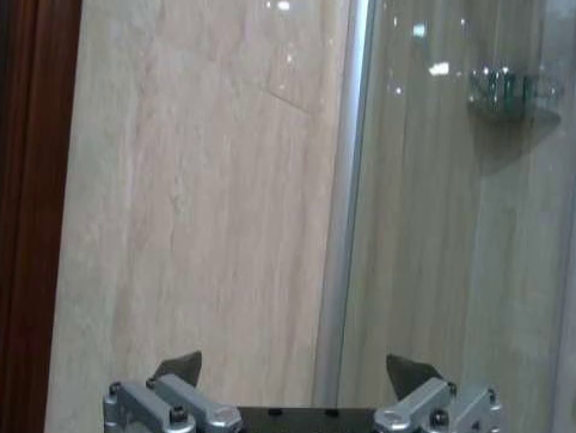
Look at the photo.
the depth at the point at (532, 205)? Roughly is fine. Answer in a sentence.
The z-distance from the camera to the point at (532, 205) is 59 cm.
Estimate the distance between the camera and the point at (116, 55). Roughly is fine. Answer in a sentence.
Along the camera's viewing axis, the point at (116, 55) is 49 cm out.
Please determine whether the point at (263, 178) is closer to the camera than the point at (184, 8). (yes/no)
no
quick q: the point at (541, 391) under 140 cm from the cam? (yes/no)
yes
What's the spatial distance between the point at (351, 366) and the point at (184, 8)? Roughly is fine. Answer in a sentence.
In the real scene, the point at (351, 366) and the point at (184, 8) are separated by 55 cm, point to point.
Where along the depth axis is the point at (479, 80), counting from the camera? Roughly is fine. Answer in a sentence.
In camera coordinates, the point at (479, 80) has a depth of 68 cm.
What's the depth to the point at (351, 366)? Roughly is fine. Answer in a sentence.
Relative to the camera, the point at (351, 366) sits at a depth of 75 cm.
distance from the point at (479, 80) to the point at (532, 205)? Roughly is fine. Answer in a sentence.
The Euclidean distance from the point at (479, 80) to the point at (532, 205) measures 18 cm.
